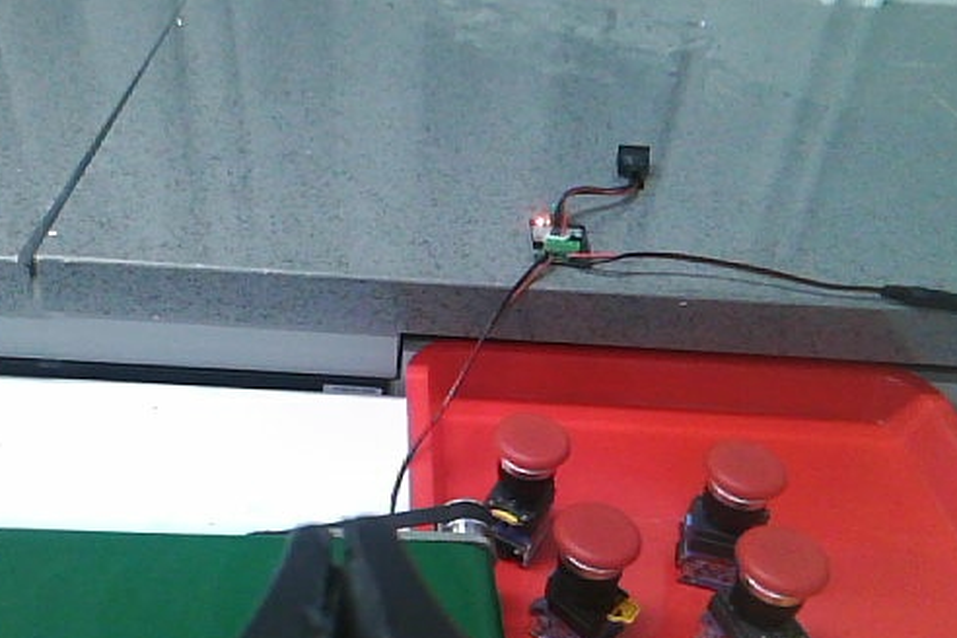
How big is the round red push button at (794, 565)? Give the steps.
Actual size ≈ 3.7 cm
Edge pixels: (738, 565), (827, 565)
Size in the image = 827 − 738 = 89 px
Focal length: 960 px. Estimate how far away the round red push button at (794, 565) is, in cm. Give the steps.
Depth = focal length × actual size ÷ size in the image = 960 × 3.7 ÷ 89 = 39.9 cm
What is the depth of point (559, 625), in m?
0.449
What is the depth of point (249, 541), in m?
0.421
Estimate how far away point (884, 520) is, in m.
0.541
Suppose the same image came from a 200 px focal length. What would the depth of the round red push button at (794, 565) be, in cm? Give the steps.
Depth = focal length × actual size ÷ size in the image = 200 × 3.7 ÷ 89 = 8.3 cm
